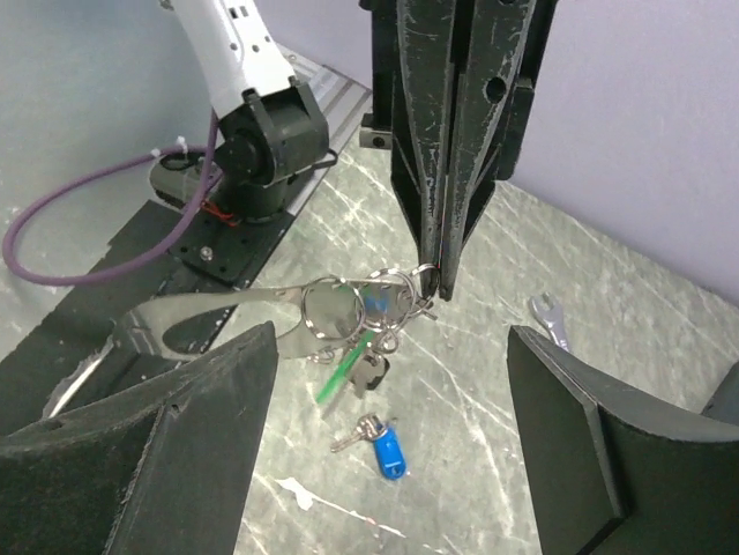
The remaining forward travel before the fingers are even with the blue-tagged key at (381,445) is 8.8 cm.
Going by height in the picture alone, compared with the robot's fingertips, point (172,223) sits higher.
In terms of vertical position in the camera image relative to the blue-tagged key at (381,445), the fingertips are further up.
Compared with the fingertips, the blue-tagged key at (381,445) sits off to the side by 2.1 cm to the left.
